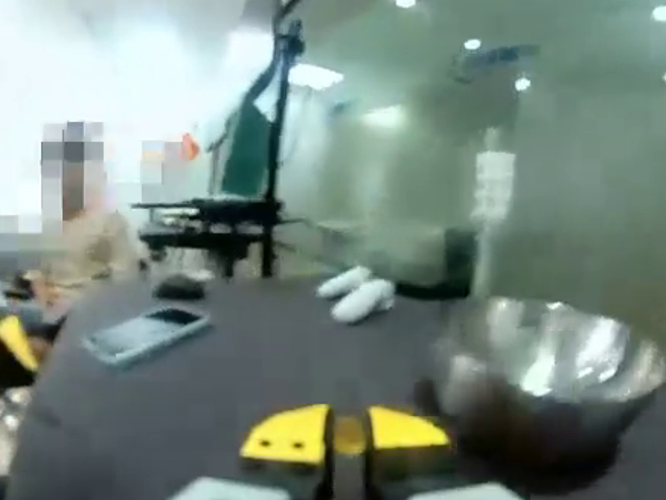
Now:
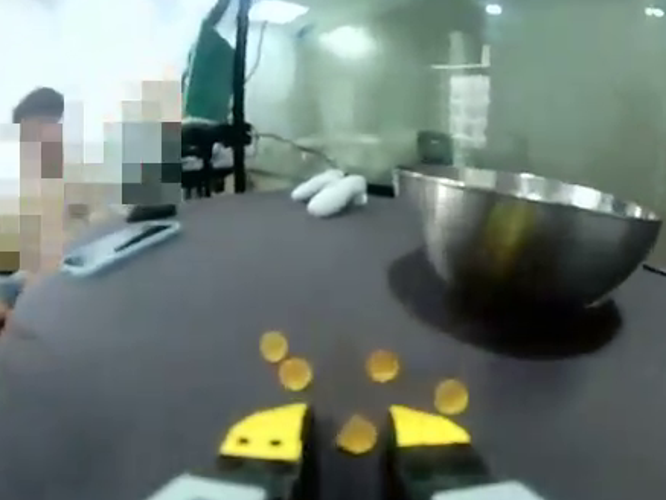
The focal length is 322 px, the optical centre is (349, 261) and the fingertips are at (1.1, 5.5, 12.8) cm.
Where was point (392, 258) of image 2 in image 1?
[415, 378]
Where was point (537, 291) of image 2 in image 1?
[547, 449]
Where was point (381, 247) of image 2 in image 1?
[406, 362]
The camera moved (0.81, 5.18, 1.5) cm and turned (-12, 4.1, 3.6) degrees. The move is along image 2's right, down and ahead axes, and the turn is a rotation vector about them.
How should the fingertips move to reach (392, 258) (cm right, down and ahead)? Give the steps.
In image 1: (415, 378)
Lens distortion: too large to triangulate
Estimated depth ≈ 31.0 cm
Right of the camera = (x - centre x) * depth / focal length = (392 - 349) * 31.0 / 322 = 4.1 cm
Down from the camera = (y - centre y) * depth / focal length = (258 - 261) * 31.0 / 322 = -0.3 cm
From the fingertips = (right, down, depth) - fingertips = (4.1, -0.3, 31.0) - (1.1, 5.5, 12.8) = (3.0, -5.8, 18.2) cm
Would the fingertips close on that exact spot? no
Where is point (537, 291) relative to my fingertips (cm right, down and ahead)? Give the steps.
In image 1: (547, 449)
Lens distortion: too large to triangulate
Estimated depth ≈ 14.4 cm
Right of the camera ≈ 9.6 cm
Down from the camera ≈ 1.6 cm
From the fingertips = (right, down, depth) - fingertips = (9.6, 1.6, 14.4) - (1.1, 5.5, 12.8) = (8.5, -3.9, 1.6) cm
Would the fingertips close on that exact spot? no
